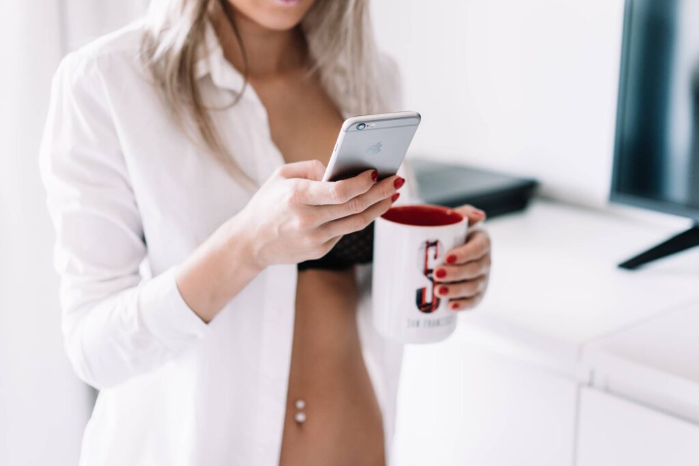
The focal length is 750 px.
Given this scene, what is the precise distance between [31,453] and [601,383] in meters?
0.93

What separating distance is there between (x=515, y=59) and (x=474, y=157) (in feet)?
0.75

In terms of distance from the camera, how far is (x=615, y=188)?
114cm

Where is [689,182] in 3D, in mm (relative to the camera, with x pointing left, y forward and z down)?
(-472, 1048, -70)

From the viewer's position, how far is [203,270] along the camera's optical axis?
2.25 ft

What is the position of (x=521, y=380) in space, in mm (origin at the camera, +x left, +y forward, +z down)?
(-212, 930, 182)

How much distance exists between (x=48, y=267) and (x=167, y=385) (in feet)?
1.65

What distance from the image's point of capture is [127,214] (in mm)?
758

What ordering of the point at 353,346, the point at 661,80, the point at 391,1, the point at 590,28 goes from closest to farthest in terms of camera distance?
the point at 353,346, the point at 661,80, the point at 590,28, the point at 391,1

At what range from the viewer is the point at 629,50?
1.07m

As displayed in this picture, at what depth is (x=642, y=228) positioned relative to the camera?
1296 mm

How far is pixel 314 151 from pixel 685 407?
49 centimetres

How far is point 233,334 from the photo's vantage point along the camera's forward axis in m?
0.80

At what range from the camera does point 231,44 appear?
865 mm

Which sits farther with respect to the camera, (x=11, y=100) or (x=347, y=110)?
(x=11, y=100)

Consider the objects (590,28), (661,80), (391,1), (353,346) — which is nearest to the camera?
(353,346)

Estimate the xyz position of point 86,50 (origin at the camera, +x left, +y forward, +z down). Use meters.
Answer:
(0.27, 0.76, -0.18)

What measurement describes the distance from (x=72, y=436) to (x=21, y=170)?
466 millimetres

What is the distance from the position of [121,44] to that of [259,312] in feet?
1.02

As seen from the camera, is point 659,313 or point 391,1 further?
point 391,1

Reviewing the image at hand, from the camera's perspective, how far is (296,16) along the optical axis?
0.82 meters

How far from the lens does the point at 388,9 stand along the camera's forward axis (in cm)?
167

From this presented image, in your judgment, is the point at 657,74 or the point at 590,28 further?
the point at 590,28
